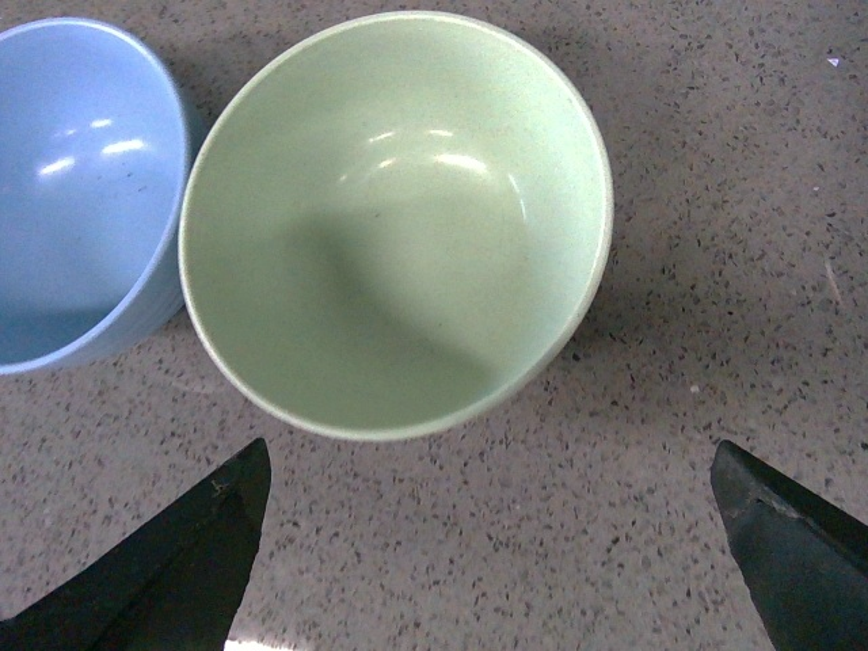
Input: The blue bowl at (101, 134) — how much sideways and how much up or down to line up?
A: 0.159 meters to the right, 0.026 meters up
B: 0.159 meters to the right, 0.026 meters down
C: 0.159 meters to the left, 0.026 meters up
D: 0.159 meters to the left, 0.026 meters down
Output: C
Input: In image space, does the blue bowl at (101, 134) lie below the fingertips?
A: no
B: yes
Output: A
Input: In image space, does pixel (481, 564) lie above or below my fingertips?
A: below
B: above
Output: A
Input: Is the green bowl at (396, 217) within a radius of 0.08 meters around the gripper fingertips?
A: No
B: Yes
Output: A
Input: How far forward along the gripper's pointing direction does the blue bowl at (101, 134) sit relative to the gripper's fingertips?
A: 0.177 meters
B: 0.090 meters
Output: A
